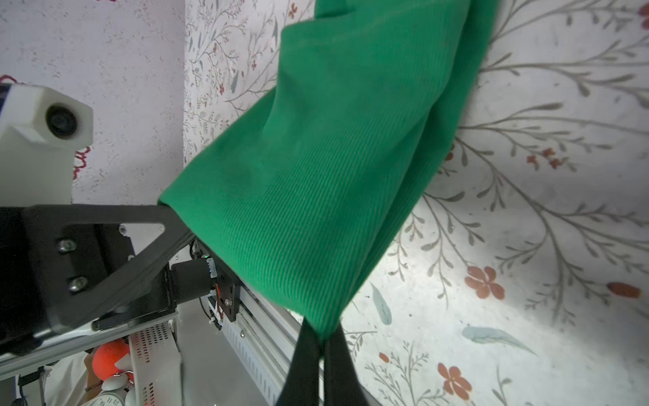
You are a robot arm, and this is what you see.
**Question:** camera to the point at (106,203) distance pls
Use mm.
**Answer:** 541

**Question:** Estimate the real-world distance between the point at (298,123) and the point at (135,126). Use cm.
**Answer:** 60.8

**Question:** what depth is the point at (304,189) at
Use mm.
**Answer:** 105

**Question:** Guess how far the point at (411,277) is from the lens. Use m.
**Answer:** 0.157

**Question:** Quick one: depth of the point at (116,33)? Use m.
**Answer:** 0.492

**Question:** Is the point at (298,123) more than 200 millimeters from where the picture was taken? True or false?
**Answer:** False.

